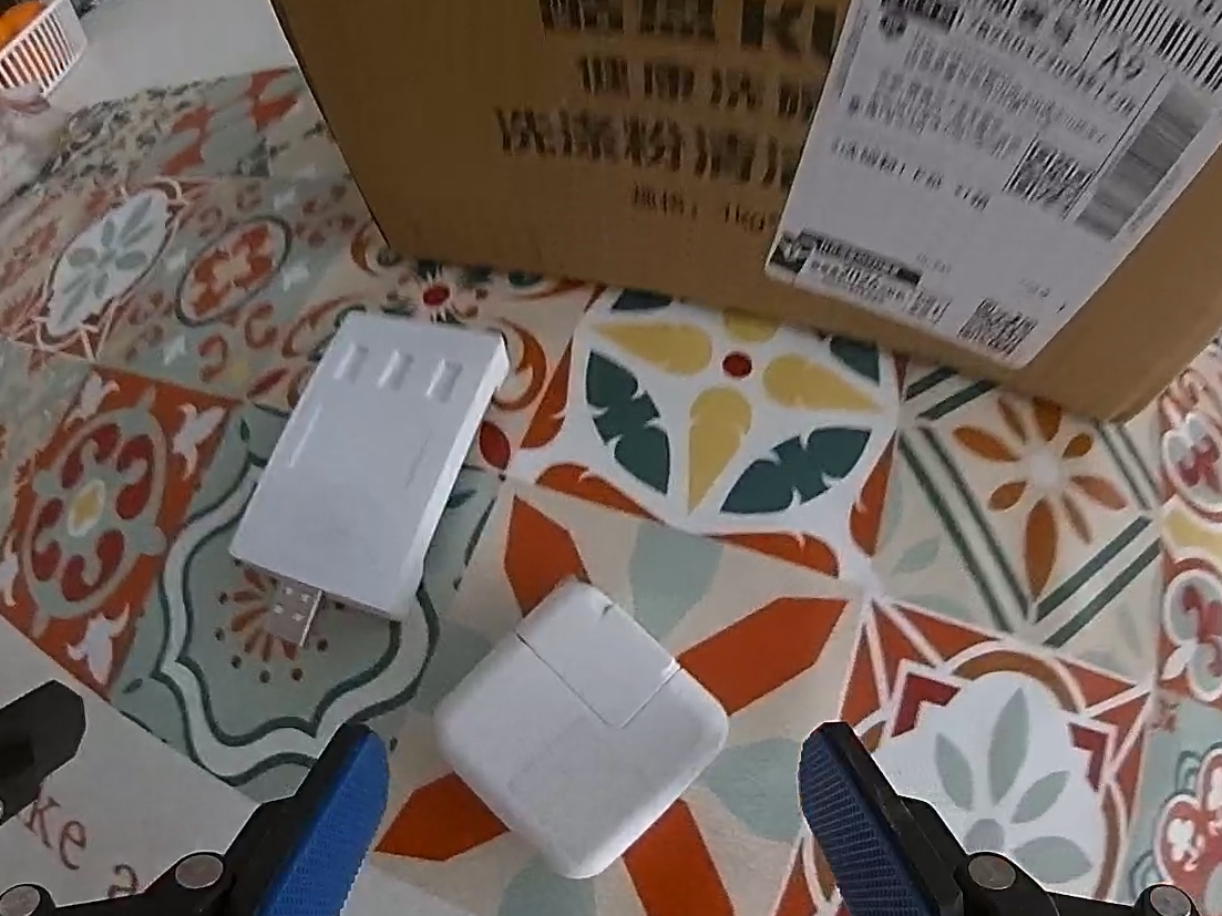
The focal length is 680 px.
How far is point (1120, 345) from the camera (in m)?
0.128
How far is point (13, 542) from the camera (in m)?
0.187
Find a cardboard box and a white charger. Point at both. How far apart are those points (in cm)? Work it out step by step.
Cardboard box: at (560, 19), depth ≈ 10.4 cm
White charger: at (578, 729), depth ≈ 12.2 cm
Difference across the image ≈ 13.7 cm
Depth difference = 12.2 − 10.4 = 1.8 cm
Distance = √(difference across the image² + depth difference²) = √(13.7² + 1.8²) = 13.8 cm
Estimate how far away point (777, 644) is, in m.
0.153
